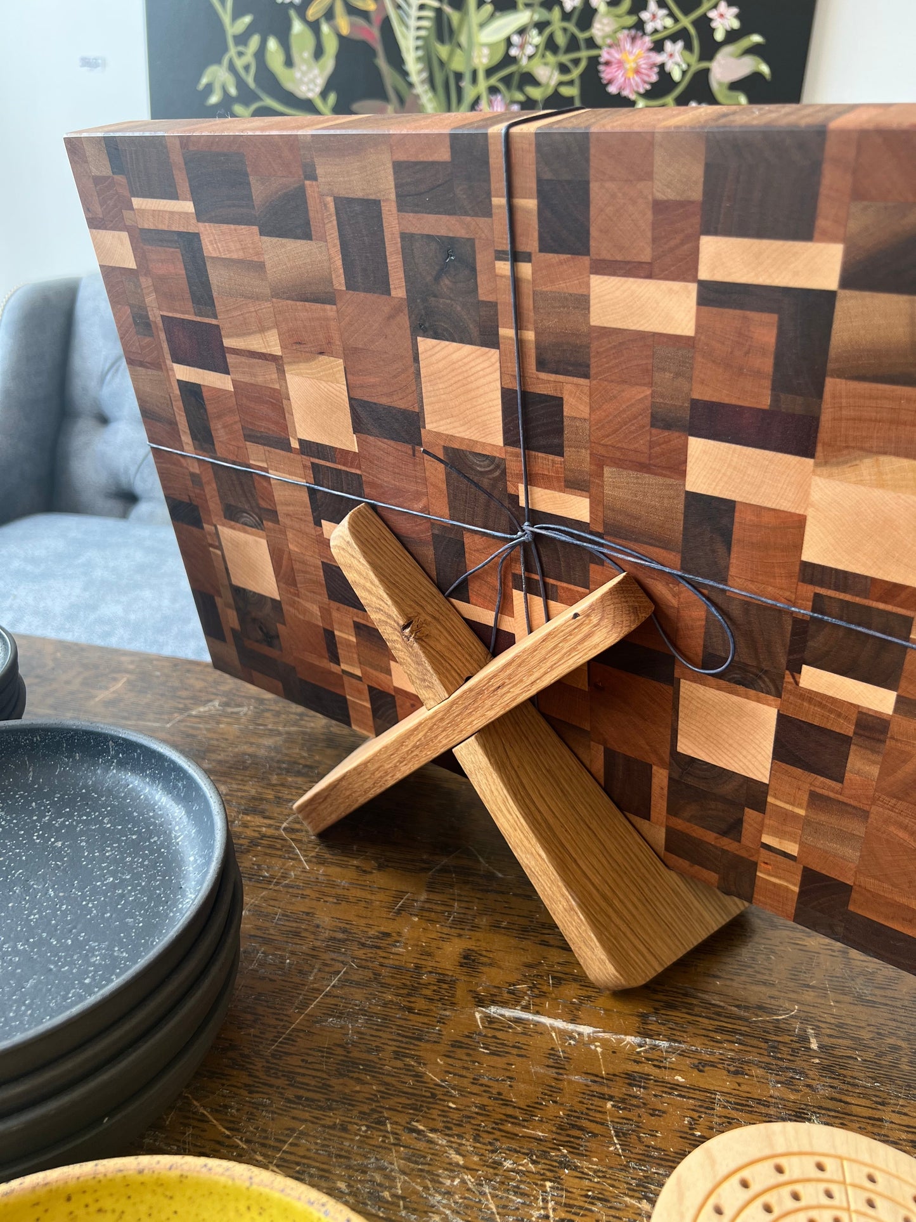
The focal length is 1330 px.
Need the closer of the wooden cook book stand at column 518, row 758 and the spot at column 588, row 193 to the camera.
The spot at column 588, row 193.

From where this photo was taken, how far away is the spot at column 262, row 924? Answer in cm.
~56.4 cm.

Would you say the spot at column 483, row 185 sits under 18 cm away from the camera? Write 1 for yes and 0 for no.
0

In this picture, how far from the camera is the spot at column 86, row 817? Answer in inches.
~21.3 in.

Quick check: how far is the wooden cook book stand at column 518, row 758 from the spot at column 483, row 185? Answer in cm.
~22.0 cm.

